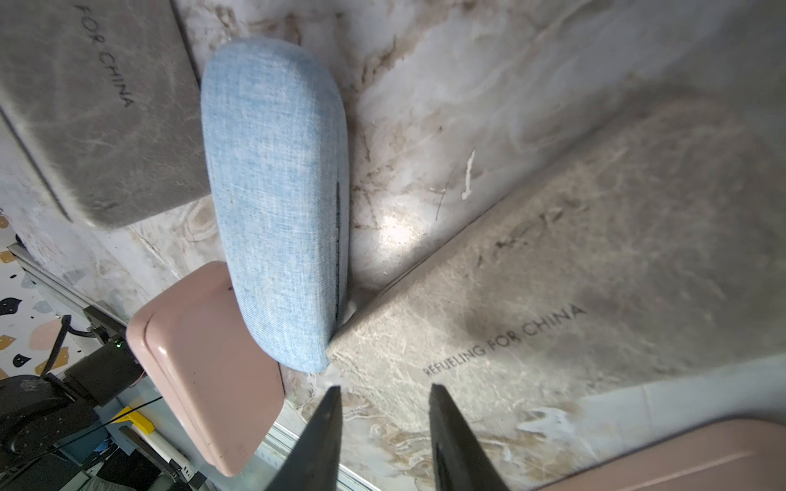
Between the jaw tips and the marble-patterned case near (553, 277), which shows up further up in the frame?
In the frame, the marble-patterned case near (553, 277) appears further up.

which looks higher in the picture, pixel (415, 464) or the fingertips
In the picture, the fingertips appear higher than pixel (415, 464).

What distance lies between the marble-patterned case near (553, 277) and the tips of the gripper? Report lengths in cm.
6.5 cm from the fingertips.

